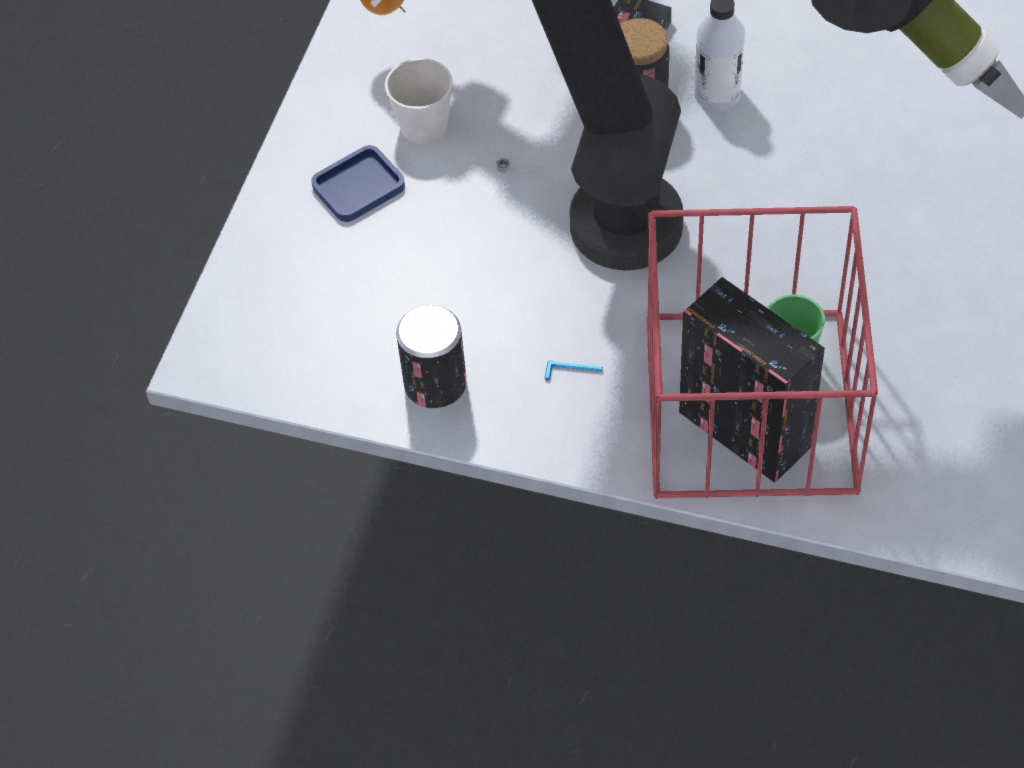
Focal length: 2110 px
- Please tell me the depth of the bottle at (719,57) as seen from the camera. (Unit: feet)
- Roughly 8.6 feet from the viewpoint.
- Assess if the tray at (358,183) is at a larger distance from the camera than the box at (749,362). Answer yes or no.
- yes
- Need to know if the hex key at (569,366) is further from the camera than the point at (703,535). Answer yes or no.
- no
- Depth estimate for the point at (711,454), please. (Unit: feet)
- It's 7.5 feet away.
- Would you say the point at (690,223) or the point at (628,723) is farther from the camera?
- the point at (628,723)
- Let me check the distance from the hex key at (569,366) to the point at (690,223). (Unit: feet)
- Somewhere around 0.9 feet.
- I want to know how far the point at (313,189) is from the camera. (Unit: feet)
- Looks like 8.7 feet.
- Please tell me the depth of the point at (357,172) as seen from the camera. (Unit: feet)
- Close to 8.7 feet.
